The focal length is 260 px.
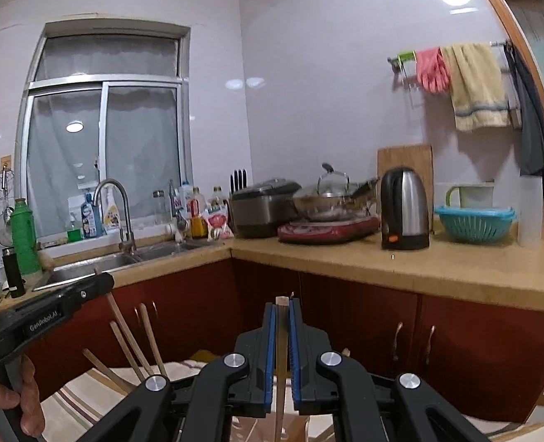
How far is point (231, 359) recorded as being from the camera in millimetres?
76

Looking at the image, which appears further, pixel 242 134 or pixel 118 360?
pixel 242 134

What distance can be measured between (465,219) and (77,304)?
2.678 ft

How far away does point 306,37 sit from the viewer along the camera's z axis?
122.8 centimetres

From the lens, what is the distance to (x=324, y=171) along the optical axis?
1.29 metres

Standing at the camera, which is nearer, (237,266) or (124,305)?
(124,305)

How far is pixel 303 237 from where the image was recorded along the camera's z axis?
2.733ft

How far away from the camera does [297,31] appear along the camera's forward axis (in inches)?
49.93

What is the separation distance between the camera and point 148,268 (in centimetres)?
76.6

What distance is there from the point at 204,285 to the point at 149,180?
0.91 metres

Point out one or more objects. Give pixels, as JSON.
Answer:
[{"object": "striped cloth", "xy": [85, 398]}]

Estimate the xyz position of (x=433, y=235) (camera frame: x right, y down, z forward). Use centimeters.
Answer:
(57.2, 3.8, 77.0)

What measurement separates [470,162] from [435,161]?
0.500 ft

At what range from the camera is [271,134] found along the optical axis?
1.57 m

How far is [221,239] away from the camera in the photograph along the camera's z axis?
3.847ft

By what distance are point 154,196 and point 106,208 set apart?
299 mm

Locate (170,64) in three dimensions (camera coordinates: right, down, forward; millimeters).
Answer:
(-766, -1195, 1543)

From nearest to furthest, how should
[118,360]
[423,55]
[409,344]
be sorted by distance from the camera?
[409,344]
[118,360]
[423,55]
